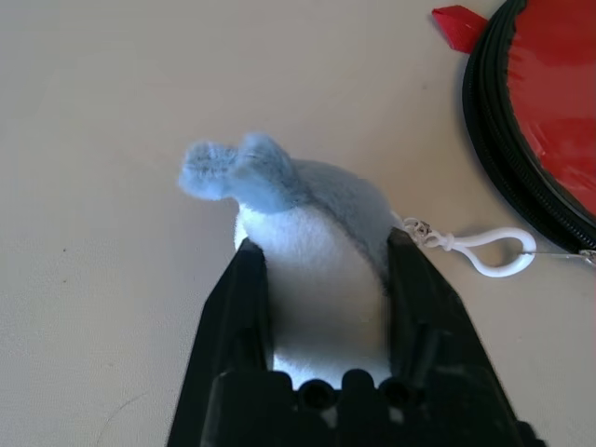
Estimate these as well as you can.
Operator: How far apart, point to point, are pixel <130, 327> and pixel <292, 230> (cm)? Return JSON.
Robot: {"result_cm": 9.0}
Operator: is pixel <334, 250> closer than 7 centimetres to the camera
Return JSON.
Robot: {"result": false}
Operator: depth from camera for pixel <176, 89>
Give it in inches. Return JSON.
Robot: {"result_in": 7.0}
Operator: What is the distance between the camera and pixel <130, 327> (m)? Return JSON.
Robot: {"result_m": 0.148}
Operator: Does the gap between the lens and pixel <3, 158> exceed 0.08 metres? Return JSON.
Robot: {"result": true}
